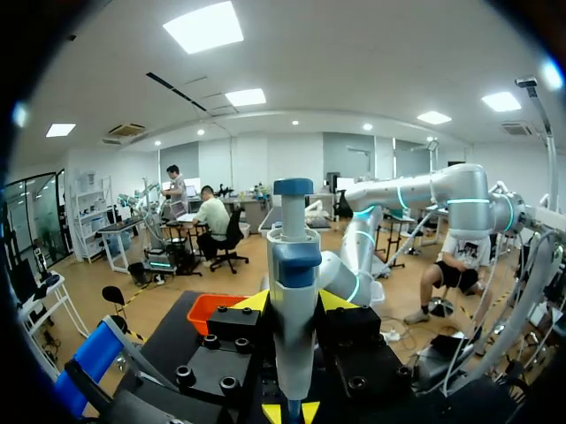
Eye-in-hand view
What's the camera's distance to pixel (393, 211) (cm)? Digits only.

238.7

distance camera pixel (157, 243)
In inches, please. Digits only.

93.7

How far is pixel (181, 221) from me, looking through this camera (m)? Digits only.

2.203

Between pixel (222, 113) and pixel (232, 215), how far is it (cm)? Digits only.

237.0

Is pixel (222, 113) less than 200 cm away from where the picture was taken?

no

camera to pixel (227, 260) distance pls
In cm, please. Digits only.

254.0

